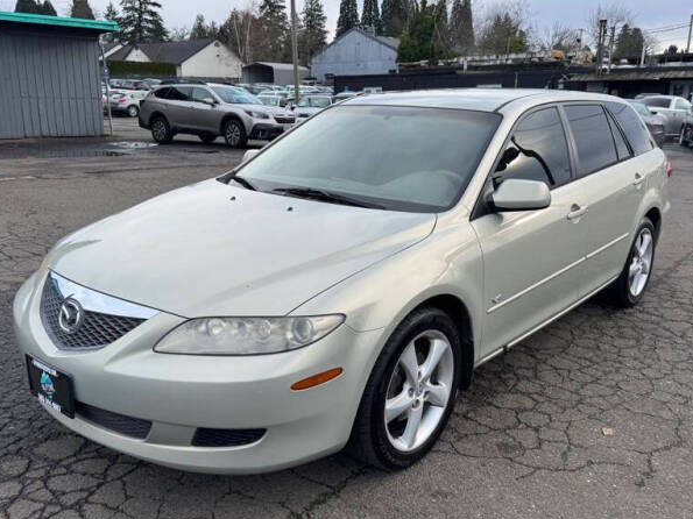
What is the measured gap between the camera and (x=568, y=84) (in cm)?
3704

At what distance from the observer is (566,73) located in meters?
39.4

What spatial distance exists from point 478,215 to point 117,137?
18915 mm

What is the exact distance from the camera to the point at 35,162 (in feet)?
44.6

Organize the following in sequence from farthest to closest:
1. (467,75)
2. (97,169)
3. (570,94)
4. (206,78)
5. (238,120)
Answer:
(206,78) > (467,75) > (238,120) > (97,169) > (570,94)

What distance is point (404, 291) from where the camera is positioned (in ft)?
8.73

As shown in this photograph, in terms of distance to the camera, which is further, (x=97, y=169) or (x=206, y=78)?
(x=206, y=78)

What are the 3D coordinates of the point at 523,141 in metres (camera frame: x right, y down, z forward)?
(0.99, -0.66, 3.70)

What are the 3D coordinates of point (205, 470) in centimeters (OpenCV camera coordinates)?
(-50, 76, 239)

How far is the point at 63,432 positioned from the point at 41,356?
2.31 ft

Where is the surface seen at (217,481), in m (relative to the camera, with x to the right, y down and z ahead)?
(-0.55, 0.94, 2.84)

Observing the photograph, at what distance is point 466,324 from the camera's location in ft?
10.2

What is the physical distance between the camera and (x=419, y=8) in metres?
54.7

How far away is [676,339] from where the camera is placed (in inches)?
178

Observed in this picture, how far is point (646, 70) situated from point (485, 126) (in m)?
41.6

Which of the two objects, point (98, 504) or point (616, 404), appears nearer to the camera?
point (98, 504)

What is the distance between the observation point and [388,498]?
8.93ft

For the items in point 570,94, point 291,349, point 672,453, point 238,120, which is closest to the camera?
point 291,349

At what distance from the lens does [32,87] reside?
1846 centimetres

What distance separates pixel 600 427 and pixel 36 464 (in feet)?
8.71

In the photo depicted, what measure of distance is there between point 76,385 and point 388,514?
4.25 ft

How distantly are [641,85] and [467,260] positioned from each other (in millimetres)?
41563

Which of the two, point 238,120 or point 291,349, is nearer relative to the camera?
point 291,349
